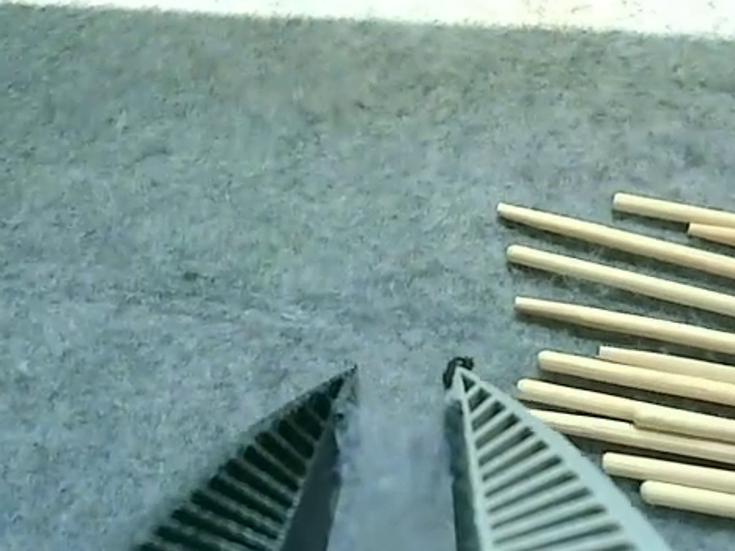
Between the spot at [608, 369] and the spot at [24, 406], the object deeper in the scene is the spot at [24, 406].
The spot at [716, 388] lies at roughly 19.2 cm from the camera.
Out of the spot at [90, 432] and the spot at [693, 63], closest to the camera is the spot at [90, 432].
The estimated distance from the spot at [24, 406] to the spot at [716, 388] is 21.0 cm.
From the viewpoint of this photo, the spot at [159, 469] is 21.2 cm away.
The depth at the spot at [545, 328] is 21.6 cm.
